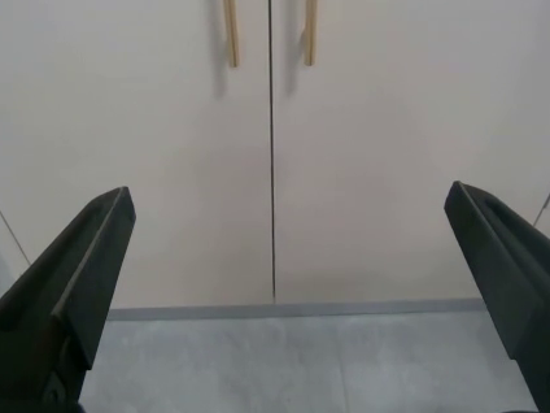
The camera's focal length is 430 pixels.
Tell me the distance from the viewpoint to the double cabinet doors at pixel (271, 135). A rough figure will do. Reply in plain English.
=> Roughly 52 centimetres from the viewpoint.
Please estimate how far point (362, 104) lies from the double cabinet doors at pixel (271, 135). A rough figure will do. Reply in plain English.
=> ~11 centimetres
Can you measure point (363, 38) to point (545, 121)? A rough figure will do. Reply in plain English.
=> Approximately 26 centimetres.
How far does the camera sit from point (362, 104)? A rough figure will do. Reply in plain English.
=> I'd estimate 50 centimetres.
